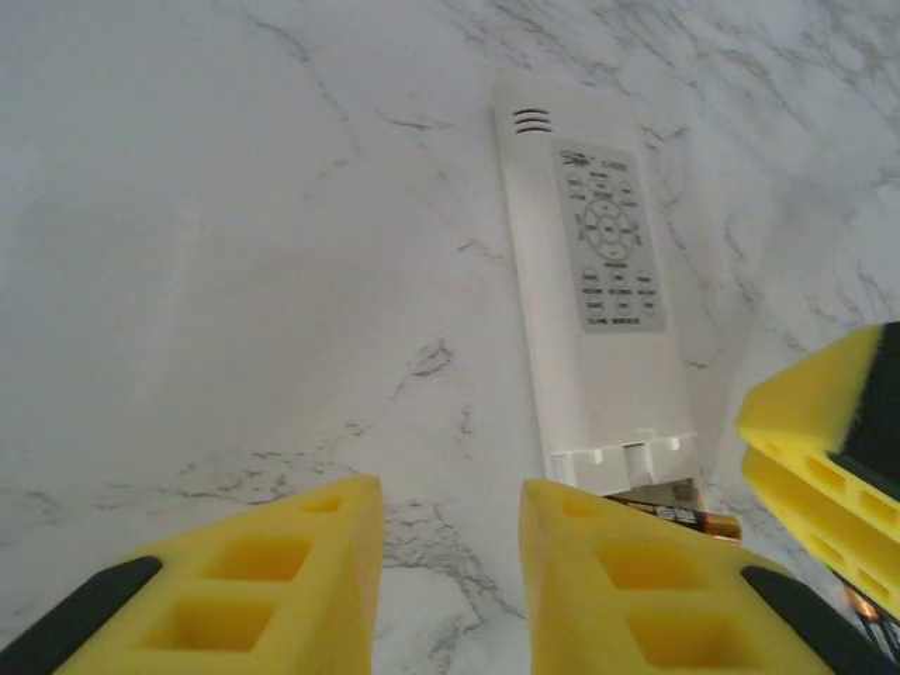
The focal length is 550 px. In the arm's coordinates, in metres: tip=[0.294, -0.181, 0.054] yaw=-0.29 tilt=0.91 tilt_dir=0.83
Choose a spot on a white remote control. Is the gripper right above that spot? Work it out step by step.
White remote control: at (608, 371)
Where the gripper would land: (362, 500)
Gap right in the picture: about 0.064 m
Gap up in the picture: about 0.036 m
Picture right, in the arm's axes = (cos(yaw), sin(yaw)) = (cos(-0.29), sin(-0.29)) = (0.958, -0.286)
Picture up, in the arm's axes = (-sin(yaw), cos(yaw)) = (0.286, 0.958)
Move = gap right * picture right + gap up * picture up = 0.064 * (0.958, -0.286) + 0.036 * (0.286, 0.958) = (0.072, 0.016) m
New position = tip + move = (0.294, -0.181) + (0.072, 0.016) = (0.366, -0.165) m
Distance to move = sqrt(0.072^2 + 0.016^2) = 0.074 m
Lined up (within 0.02 m)? 0.074 >= 0.02, so no
